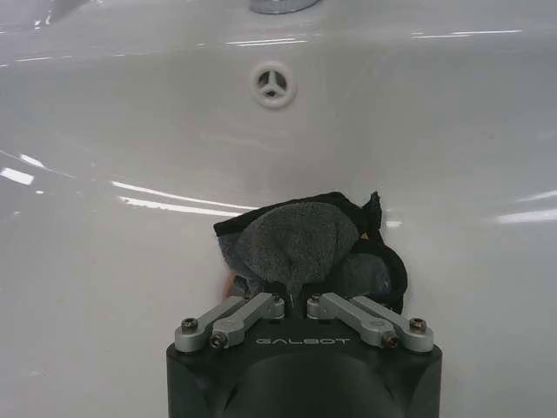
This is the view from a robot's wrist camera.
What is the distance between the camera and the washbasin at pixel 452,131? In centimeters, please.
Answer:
19.2 cm
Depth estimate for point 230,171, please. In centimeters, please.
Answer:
23.8 cm
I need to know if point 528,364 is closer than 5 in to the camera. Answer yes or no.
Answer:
no
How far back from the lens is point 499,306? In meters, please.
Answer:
0.193 m
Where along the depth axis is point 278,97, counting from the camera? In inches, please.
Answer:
8.1 in
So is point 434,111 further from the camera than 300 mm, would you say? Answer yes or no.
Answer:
no
